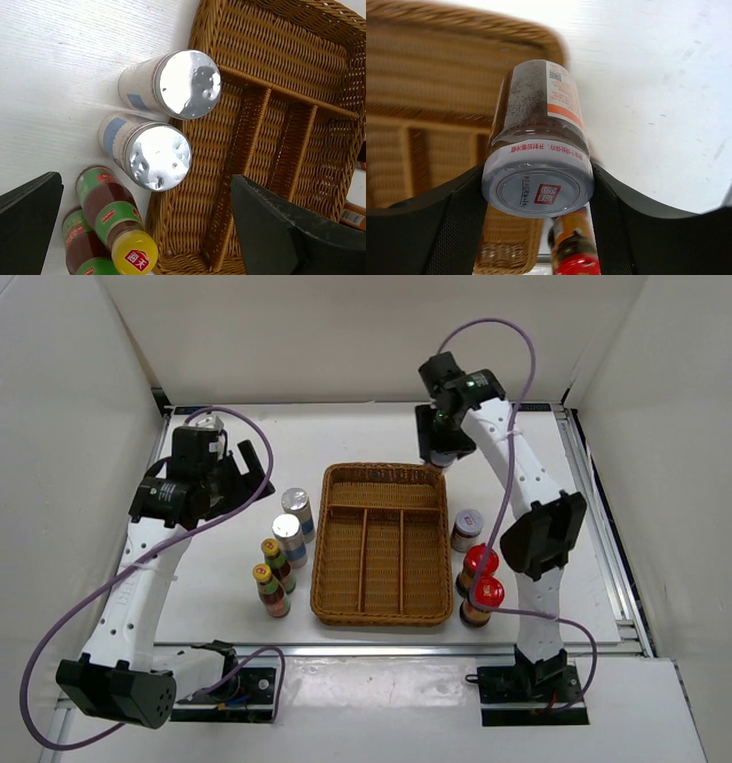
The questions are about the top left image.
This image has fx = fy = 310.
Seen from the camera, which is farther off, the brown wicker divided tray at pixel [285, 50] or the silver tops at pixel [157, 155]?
the brown wicker divided tray
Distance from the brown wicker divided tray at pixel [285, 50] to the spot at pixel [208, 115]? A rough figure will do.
about 16 centimetres
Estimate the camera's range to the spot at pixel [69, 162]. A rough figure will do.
about 37 centimetres
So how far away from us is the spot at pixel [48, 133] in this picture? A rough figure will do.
about 35 centimetres
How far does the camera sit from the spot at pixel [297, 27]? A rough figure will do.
about 47 centimetres
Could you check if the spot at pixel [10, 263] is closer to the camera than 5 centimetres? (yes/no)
no
